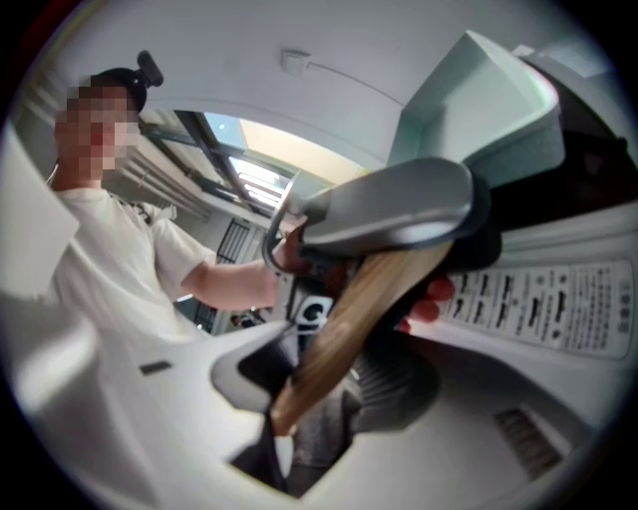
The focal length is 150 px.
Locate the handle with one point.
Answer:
(349, 319)

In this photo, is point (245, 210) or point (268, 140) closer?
point (268, 140)

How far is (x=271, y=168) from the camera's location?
1.544 meters

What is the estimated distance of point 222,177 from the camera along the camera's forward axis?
2.106 meters

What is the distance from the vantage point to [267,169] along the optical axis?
1.582 meters

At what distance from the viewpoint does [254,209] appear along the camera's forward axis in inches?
143.37

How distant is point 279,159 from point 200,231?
5051 mm

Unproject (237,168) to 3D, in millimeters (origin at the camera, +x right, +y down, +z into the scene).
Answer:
(-1215, -1237, 1913)

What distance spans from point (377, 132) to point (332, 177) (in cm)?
91.7

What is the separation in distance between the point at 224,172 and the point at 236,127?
3.547 feet

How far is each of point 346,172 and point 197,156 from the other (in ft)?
9.222

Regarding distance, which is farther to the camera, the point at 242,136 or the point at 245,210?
the point at 245,210

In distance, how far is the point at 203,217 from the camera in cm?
449.2

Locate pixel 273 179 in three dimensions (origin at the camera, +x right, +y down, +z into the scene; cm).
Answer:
(-61.6, -97.0, 186.4)

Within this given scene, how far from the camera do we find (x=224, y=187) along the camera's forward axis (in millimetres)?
2891

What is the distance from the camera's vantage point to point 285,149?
1.246 m

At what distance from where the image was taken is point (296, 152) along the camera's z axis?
4.060ft
